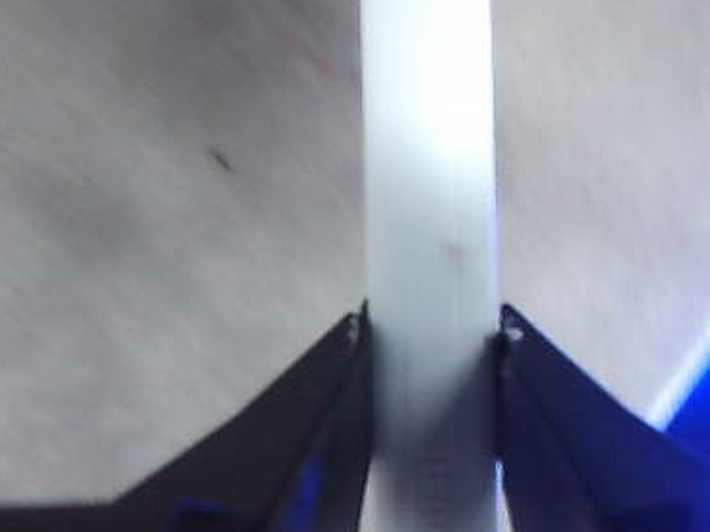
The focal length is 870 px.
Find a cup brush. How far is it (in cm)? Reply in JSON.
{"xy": [423, 83], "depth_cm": 11.6}
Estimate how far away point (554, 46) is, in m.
0.264
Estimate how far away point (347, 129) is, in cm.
26.6
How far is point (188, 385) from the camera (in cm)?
26.2
